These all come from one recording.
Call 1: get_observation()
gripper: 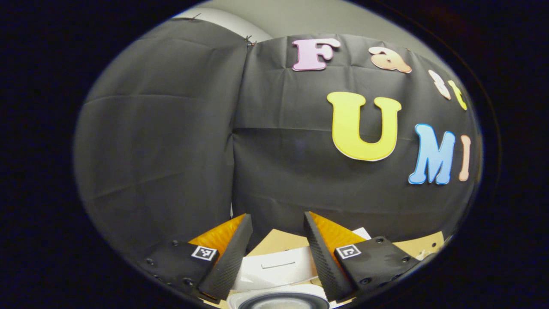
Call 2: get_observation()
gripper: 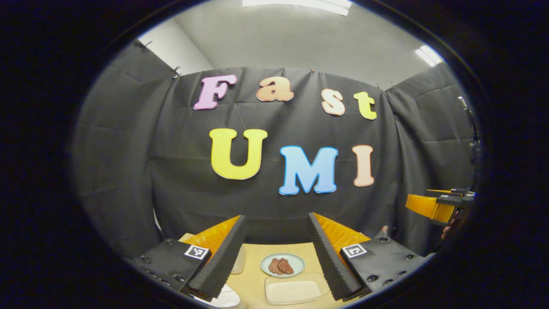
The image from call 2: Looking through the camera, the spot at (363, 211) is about 70.2 centimetres away.
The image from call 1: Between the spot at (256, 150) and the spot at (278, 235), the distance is 53.6 centimetres.
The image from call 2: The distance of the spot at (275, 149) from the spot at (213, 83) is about 76.0 centimetres.
